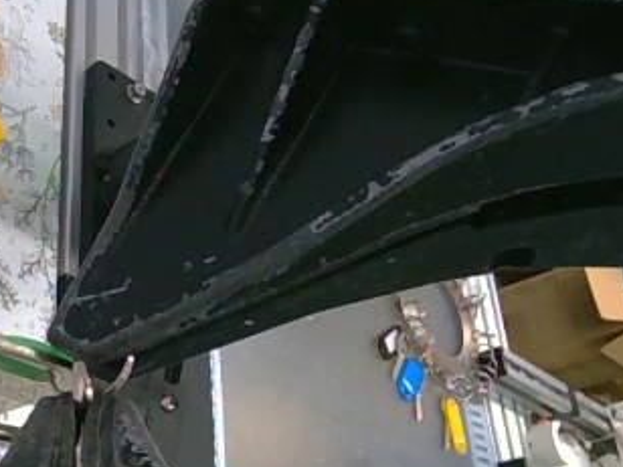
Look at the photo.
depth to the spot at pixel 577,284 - 309.2 cm
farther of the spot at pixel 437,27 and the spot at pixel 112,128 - the spot at pixel 112,128
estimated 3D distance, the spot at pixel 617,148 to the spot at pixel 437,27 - 3.5 cm
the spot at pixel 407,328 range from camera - 80.1 cm
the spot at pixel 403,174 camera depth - 14.2 cm
